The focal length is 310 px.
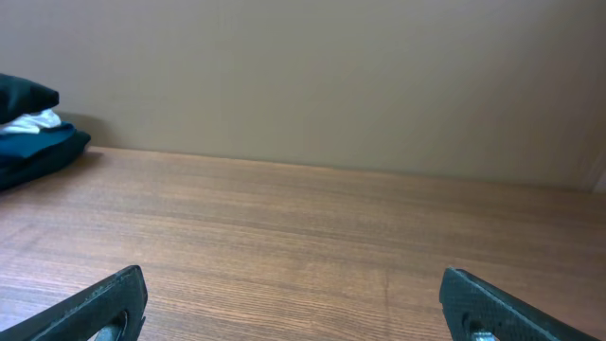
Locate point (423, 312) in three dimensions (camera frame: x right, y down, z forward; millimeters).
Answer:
(128, 148, 317)

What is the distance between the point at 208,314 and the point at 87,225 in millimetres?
248

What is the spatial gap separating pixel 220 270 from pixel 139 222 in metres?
0.163

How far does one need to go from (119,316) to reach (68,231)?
426mm

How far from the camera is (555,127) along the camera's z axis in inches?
21.70

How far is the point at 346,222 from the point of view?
1.509ft

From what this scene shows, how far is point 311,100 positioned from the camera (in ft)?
1.911

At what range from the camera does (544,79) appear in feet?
1.699

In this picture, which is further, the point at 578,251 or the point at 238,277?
the point at 578,251

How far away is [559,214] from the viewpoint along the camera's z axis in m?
0.502

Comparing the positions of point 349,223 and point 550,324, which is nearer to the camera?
point 550,324

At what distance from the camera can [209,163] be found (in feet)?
2.062

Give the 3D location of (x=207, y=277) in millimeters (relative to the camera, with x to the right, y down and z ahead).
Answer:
(-105, 122, 348)

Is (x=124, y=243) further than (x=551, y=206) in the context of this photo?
No

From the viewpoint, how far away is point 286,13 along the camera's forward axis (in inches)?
20.44

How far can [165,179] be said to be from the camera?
1.828 feet

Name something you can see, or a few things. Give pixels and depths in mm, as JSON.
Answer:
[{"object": "plain wall", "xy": [312, 77], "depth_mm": 562}]

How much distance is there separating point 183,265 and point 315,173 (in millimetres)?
314
